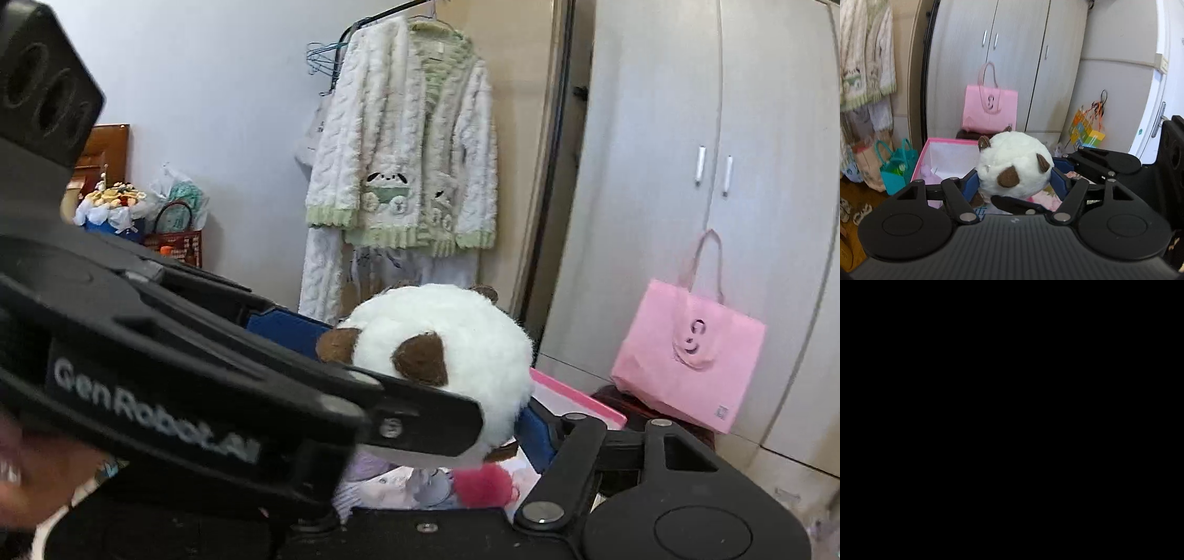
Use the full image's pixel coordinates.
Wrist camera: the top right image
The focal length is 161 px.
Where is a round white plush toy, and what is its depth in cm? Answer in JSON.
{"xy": [1015, 164], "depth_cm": 13.2}
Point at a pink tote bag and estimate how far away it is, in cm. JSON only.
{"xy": [990, 109], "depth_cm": 92.5}
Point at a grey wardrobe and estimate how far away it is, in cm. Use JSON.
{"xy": [1022, 54], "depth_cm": 95.0}
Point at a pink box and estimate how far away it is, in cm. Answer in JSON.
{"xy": [932, 150], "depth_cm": 36.5}
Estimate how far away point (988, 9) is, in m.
0.754
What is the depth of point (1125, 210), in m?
0.054
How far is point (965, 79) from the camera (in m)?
0.912
